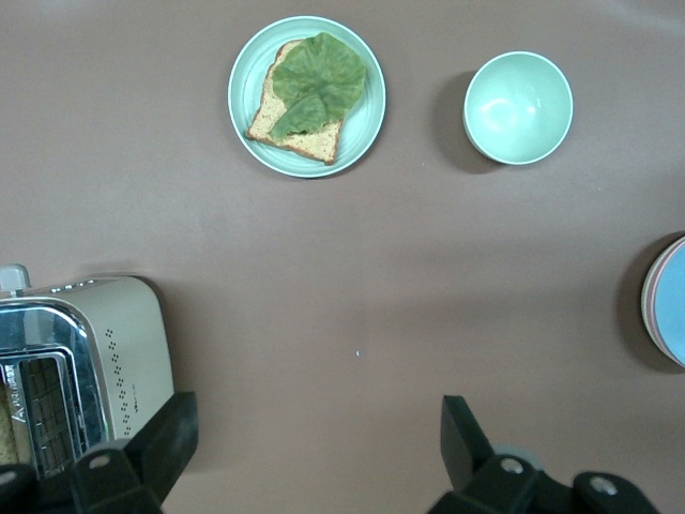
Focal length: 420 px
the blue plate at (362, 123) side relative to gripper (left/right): right
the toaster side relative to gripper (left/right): left
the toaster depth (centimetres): 39.1
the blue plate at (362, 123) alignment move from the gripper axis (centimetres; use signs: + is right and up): 3.1, 20.8
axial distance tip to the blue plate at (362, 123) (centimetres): 39.5
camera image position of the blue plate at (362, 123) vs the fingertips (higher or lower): higher
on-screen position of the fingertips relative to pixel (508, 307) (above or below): below
